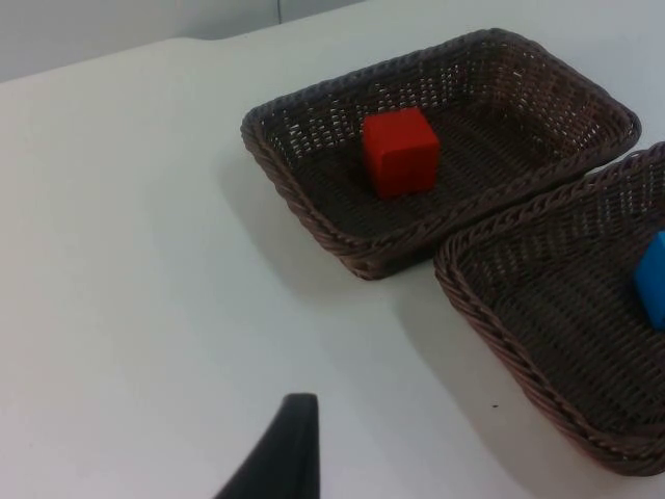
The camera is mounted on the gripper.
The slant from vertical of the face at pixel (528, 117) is 28°.
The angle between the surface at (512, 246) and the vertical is 18°.
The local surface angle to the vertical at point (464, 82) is 18°.
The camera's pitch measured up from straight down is 42°.
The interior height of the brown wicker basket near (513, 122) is 0.06 metres.
